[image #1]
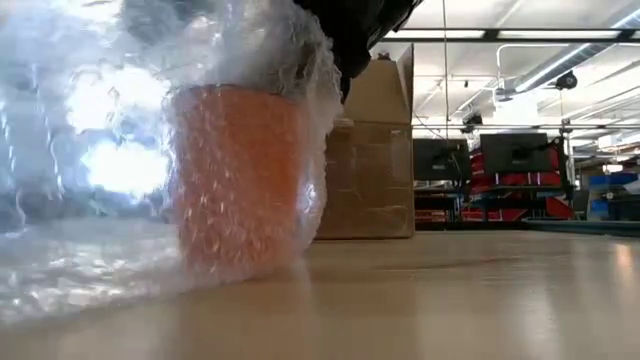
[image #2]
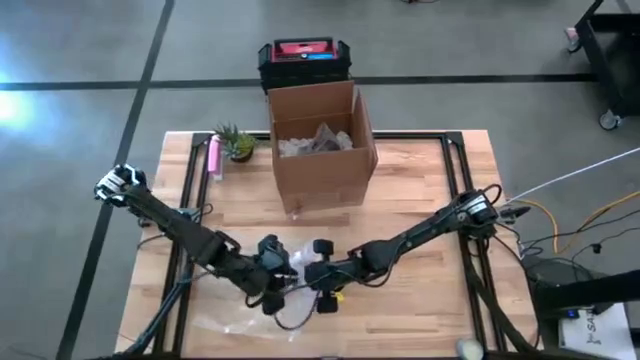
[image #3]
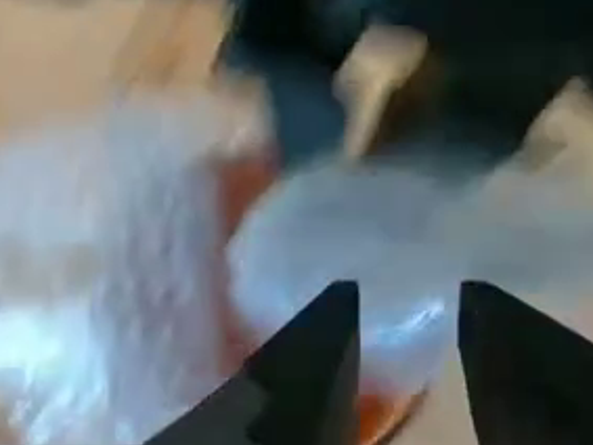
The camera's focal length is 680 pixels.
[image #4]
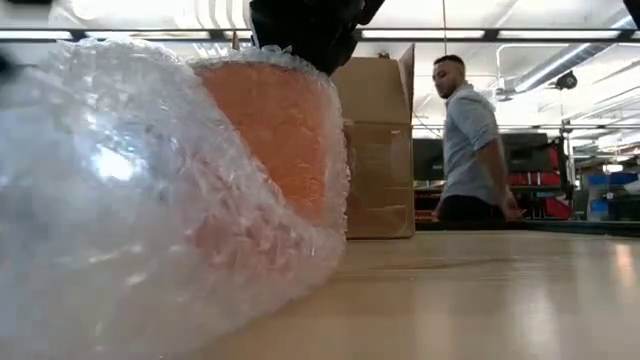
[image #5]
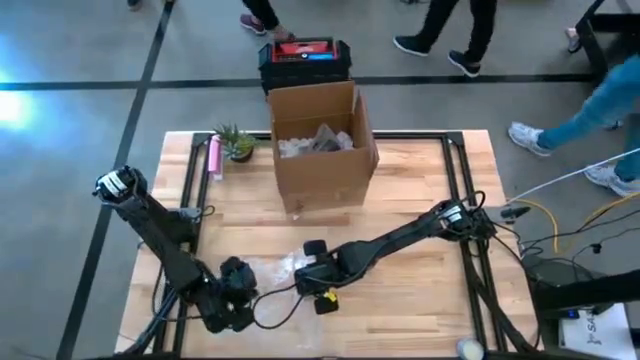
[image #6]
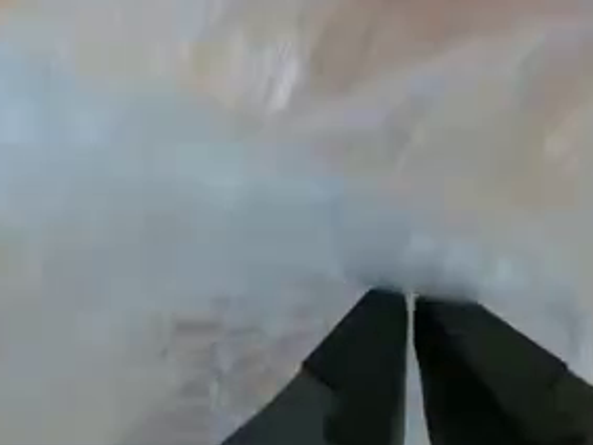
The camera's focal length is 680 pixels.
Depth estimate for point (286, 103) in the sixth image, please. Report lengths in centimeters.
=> 20.1 cm
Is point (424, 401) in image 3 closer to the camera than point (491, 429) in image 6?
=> no
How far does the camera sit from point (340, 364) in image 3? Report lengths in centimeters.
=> 7.7 cm
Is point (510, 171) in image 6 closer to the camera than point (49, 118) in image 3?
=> yes
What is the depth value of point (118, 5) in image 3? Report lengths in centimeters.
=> 33.8 cm
